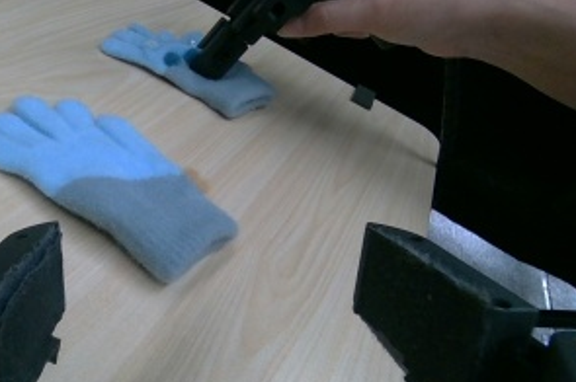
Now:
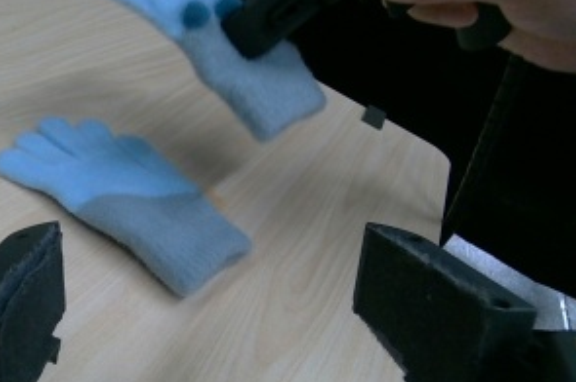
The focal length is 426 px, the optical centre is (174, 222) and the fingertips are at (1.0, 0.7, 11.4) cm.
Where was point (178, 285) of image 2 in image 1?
[161, 271]
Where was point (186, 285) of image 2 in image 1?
[170, 271]
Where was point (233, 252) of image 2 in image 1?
[218, 236]
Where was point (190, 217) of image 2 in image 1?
[174, 200]
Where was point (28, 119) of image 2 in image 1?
[2, 99]
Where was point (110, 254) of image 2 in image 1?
[89, 240]
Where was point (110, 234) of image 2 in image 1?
[89, 219]
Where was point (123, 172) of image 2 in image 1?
[104, 154]
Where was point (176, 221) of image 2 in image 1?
[159, 204]
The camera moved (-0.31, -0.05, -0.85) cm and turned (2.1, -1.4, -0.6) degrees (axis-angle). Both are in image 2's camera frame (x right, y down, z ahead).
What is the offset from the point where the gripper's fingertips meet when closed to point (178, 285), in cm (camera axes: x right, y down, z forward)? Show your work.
Same point in image 1: (161, 271)
Lens distortion: small
Without the rotation = (161, 271) rotated by (-2.1, 1.4, 0.6) degrees = (171, 287)
Parallax in x = 171 - 178 = -7 px, too small to triangulate
Depth ~ 18.4 cm
Right of the camera = (x - centre x) * depth / focal length = (178 - 174) * 18.4 / 426 = 0.2 cm
Down from the camera = (y - centre y) * depth / focal length = (285 - 222) * 18.4 / 426 = 2.7 cm
From the fingertips = (right, down, depth) - fingertips = (0.2, 2.7, 18.4) - (1.0, 0.7, 11.4) = (-0.8, 2.0, 7.0) cm
Between the fingers? no
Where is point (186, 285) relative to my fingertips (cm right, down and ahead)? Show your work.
Same point in image 1: (170, 271)
Lens distortion: small
Without the rotation = (170, 271) rotated by (-2.1, 1.4, 0.6) degrees = (180, 287)
Parallax in x = 180 - 186 = -6 px, too small to triangulate
Depth ~ 18.3 cm
Right of the camera = (x - centre x) * depth / focal length = (186 - 174) * 18.3 / 426 = 0.5 cm
Down from the camera = (y - centre y) * depth / focal length = (285 - 222) * 18.3 / 426 = 2.7 cm
From the fingertips = (right, down, depth) - fingertips = (0.5, 2.7, 18.3) - (1.0, 0.7, 11.4) = (-0.5, 2.0, 6.9) cm
Between the fingers? no
